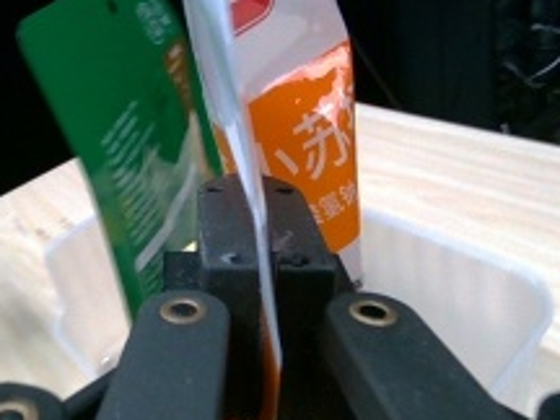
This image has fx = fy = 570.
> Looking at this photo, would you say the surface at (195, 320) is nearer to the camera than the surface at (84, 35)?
Yep
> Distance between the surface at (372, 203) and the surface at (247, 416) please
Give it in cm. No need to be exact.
Approx. 39 centimeters
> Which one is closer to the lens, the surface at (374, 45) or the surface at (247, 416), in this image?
The surface at (247, 416)
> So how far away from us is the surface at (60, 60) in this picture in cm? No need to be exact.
Approx. 18 centimeters
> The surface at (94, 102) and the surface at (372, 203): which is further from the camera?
The surface at (372, 203)
